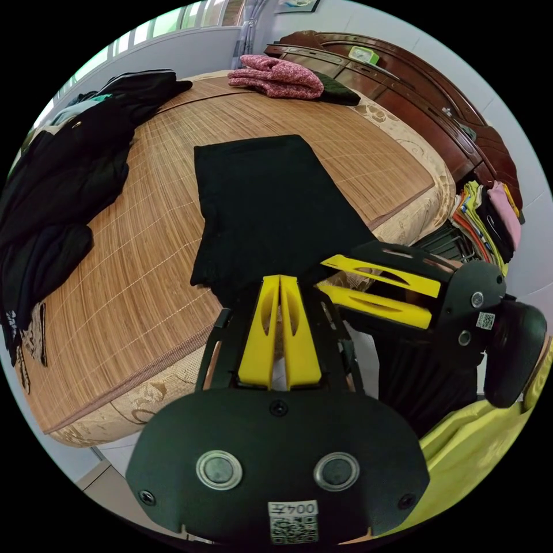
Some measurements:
For the spot at (166, 298) versus the spot at (277, 190), closer to the camera is the spot at (166, 298).
Looking through the camera, the spot at (231, 170) is about 17.6 cm away.
Comparing how far the spot at (307, 409) and the spot at (249, 230) are from the camera, the farther is the spot at (249, 230).
The distance between the lens and the spot at (247, 225) is 16.6 cm.
As the crow flies, the spot at (249, 230) to the spot at (166, 298) is 11.6 cm.
